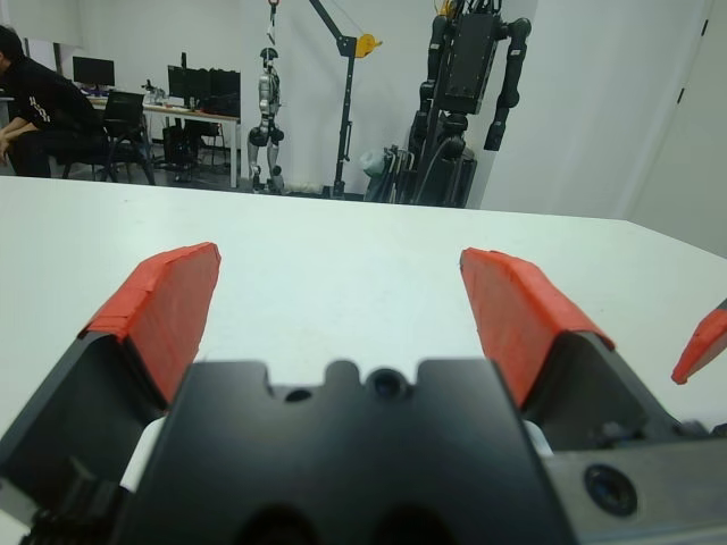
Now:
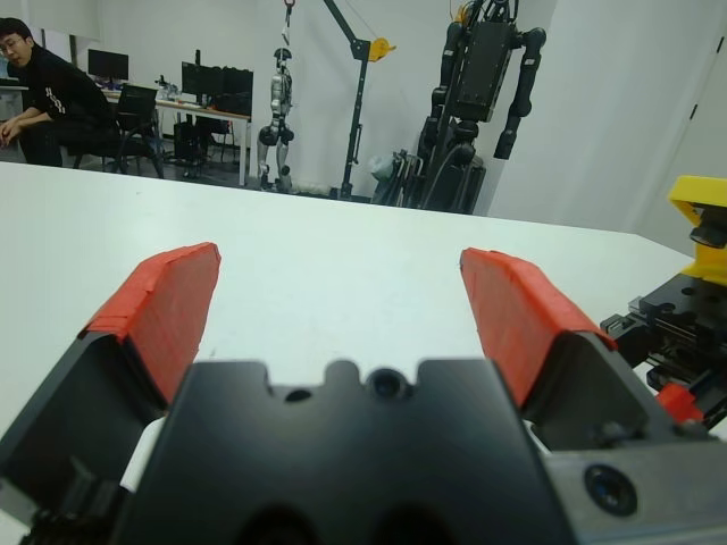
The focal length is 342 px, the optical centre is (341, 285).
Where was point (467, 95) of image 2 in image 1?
[455, 88]
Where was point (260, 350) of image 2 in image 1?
[259, 349]
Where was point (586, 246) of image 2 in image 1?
[579, 236]
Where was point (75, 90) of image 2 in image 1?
[60, 98]
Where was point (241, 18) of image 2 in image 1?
[225, 19]
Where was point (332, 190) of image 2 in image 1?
[324, 188]
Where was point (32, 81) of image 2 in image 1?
[16, 91]
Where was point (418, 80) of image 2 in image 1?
[406, 74]
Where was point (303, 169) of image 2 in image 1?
[295, 169]
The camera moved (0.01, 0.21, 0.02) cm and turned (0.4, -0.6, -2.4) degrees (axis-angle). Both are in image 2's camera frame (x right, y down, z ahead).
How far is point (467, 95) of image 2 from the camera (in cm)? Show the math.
Same point in image 1: (455, 88)
Lens distortion: small
Without the rotation = (455, 88) rotated by (-0.4, 0.6, 2.4) degrees = (467, 95)
Parallax in x = 467 − 467 = 0 px, too small to triangulate
Estimated depth ≈ 165.2 cm
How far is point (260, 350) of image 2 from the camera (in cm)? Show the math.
Same point in image 1: (259, 349)
Lens distortion: small
Without the rotation = (259, 349) rotated by (-0.4, 0.6, 2.4) degrees = (260, 348)
Parallax in y = 348 − 350 = -2 px, too small to triangulate
Estimated depth ≈ 23.3 cm
